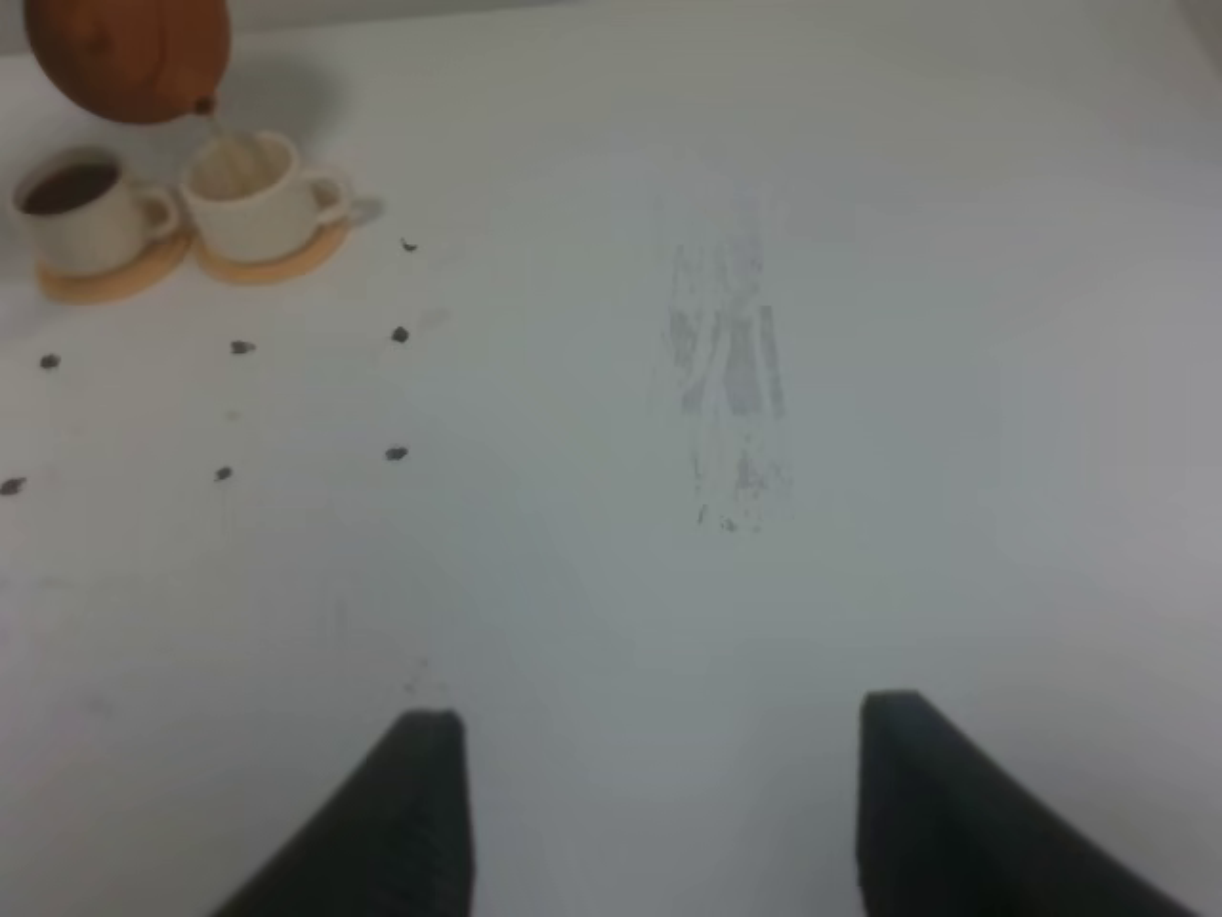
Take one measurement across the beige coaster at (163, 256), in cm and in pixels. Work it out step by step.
Real size ≈ 6.6 cm
Edge pixels: (43, 289), (183, 259)
Size in pixels = √((183 - 43)² + (289 - 259)²) = 143 px
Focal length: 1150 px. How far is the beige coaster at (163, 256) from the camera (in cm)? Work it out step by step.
Depth = focal length · real size / size in pixels = 1150 · 6.6 / 143 = 53.1 cm
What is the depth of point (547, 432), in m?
0.473
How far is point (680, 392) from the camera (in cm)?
48.2
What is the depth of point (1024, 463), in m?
0.442
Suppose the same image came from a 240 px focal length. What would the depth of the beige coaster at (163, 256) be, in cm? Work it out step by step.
Depth = focal length · real size / size in pixels = 240 · 6.6 / 143 = 11.1 cm
